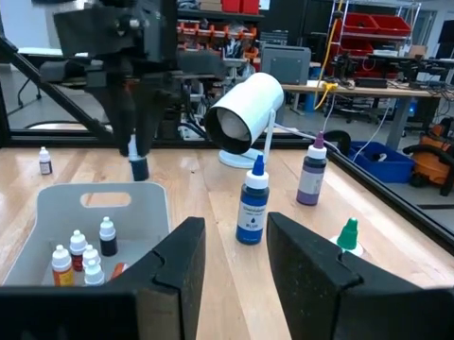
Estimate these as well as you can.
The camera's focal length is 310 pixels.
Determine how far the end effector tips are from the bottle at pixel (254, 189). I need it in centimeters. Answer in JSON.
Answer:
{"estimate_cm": 24.8}
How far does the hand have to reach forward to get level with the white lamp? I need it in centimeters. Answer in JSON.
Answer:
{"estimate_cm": 41.3}
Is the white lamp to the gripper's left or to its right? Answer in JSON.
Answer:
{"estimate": "right"}
